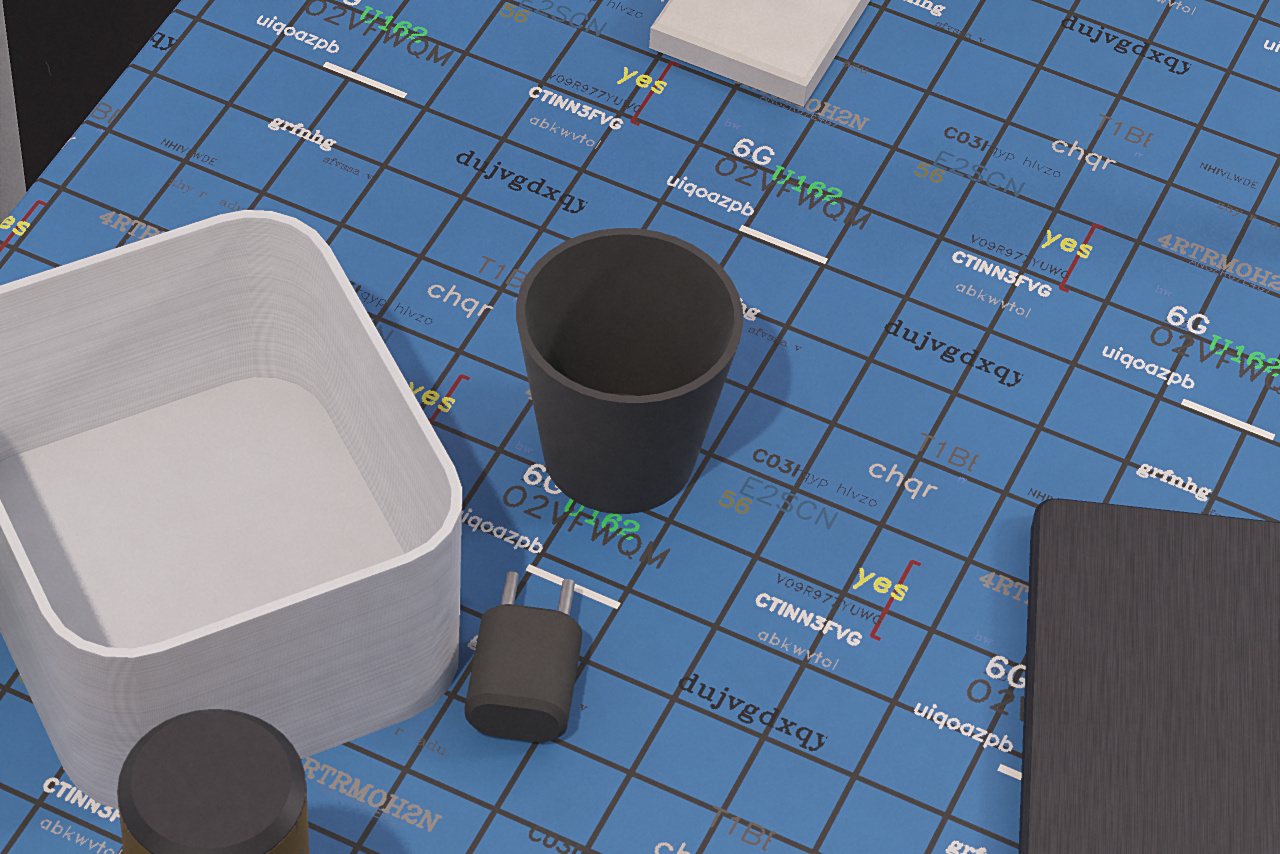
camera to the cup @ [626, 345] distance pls Roughly 1.26 metres.
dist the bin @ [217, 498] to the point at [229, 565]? Roughly 0.03 metres.
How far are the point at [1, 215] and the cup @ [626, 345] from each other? Roughly 0.85 metres.
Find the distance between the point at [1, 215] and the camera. Roughly 2.03 metres.
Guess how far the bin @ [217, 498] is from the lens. Roughly 1.24 metres.
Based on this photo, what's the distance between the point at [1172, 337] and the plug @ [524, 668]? Roughly 0.29 metres.
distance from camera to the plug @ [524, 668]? Roughly 1.18 metres.
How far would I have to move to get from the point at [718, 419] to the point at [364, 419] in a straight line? Roughly 0.13 metres.
